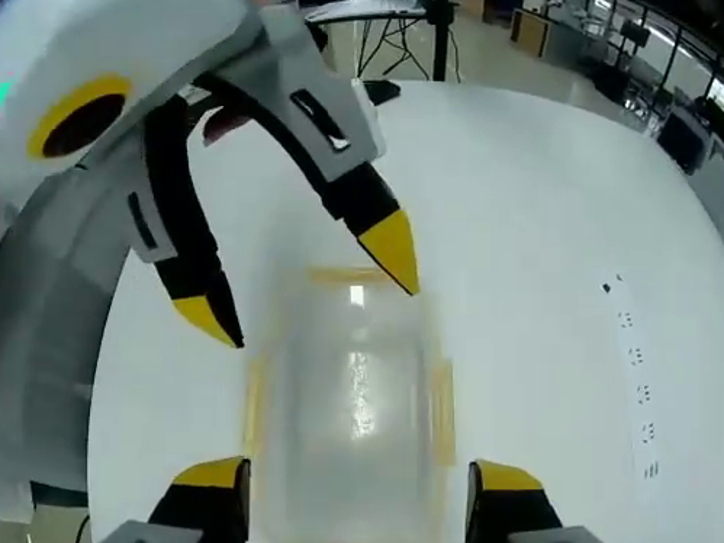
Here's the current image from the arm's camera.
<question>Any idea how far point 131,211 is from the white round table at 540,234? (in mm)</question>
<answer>Estimated: 365 millimeters.</answer>
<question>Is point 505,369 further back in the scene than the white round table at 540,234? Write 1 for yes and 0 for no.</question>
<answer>0</answer>
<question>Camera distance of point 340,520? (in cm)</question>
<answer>The camera is 17.1 centimeters from point 340,520.</answer>
